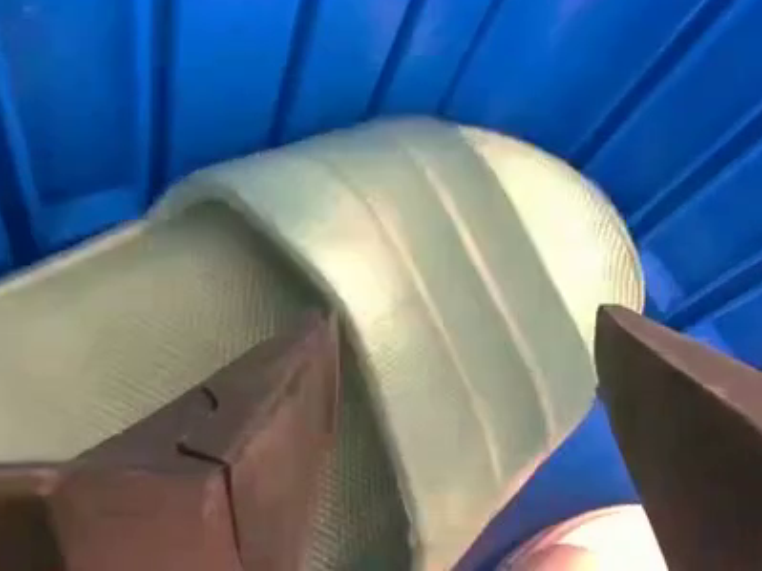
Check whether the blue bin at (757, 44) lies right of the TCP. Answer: Yes
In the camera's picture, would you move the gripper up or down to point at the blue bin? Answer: up
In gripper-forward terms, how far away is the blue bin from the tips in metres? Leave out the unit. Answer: 0.065
